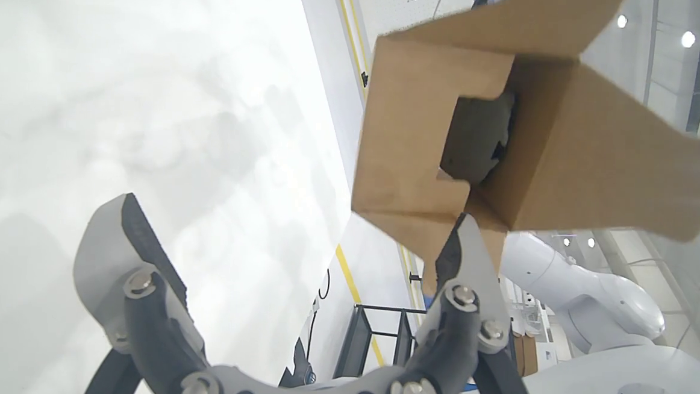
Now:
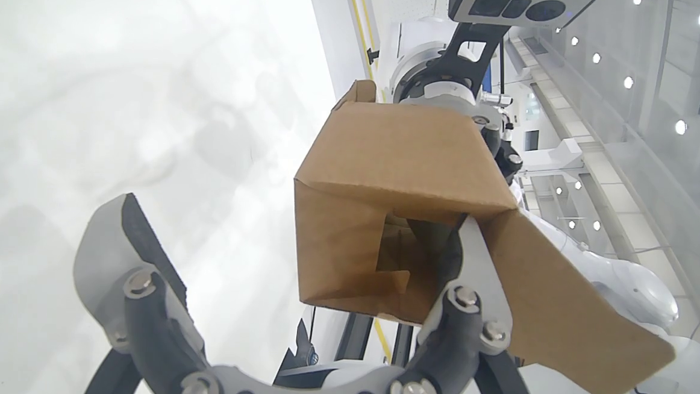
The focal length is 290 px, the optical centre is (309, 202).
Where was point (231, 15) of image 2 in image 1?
[237, 48]
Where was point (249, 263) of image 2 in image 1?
[251, 278]
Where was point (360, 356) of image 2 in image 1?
[358, 374]
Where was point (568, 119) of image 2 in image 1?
hidden
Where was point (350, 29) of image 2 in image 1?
[345, 53]
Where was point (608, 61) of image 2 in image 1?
hidden
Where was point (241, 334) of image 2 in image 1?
[242, 347]
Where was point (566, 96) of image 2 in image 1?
hidden
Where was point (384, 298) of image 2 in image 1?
moved
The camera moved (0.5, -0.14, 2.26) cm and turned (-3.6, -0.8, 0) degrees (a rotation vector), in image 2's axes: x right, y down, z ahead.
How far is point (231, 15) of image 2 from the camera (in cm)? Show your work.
Match in image 1: (237, 48)
Lens distortion: small
With the camera's turn undone = (237, 48) rotated by (3.6, 0.8, 0) degrees = (239, 24)
Parallax in y = 24 - 15 = 9 px, too small to triangulate
Depth ≈ 36.3 cm
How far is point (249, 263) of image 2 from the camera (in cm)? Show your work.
Match in image 1: (251, 278)
Lens distortion: small
With the camera's turn undone = (251, 278) rotated by (3.6, 0.8, 0) degrees = (256, 259)
Parallax in x = 256 - 249 = 7 px, too small to triangulate
Depth ≈ 39.5 cm
